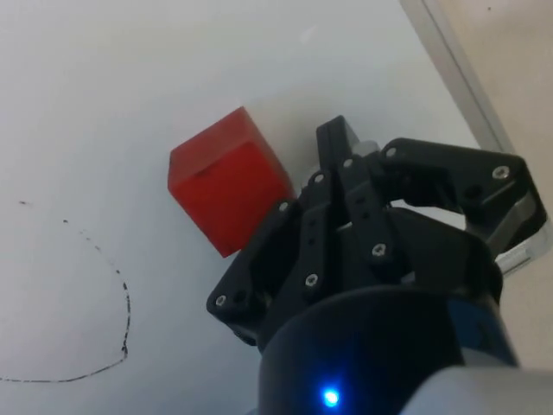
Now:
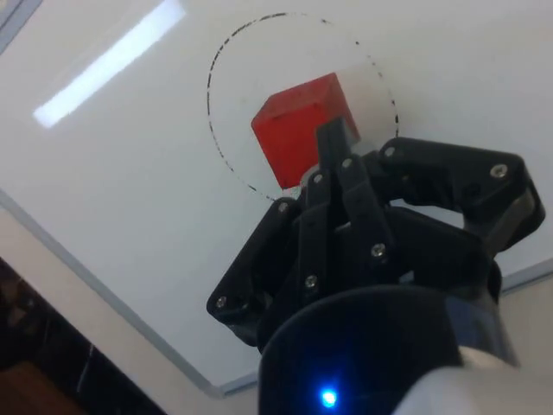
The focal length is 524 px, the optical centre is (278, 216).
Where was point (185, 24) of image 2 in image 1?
out of view
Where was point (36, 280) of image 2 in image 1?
out of view
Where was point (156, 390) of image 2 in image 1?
out of view
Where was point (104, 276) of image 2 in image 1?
out of view
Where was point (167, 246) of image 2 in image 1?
out of view
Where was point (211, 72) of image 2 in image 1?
out of view
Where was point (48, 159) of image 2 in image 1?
out of view
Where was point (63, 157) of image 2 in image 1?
out of view
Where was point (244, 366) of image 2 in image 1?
out of view
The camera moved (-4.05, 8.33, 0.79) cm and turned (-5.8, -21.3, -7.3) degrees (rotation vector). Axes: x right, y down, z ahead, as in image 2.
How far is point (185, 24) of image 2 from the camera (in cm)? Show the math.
In image 1: out of view, so can't triangulate
Estimated depth ~ 34.8 cm
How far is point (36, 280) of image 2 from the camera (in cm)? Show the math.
In image 1: out of view, so can't triangulate
Estimated depth ~ 55.3 cm
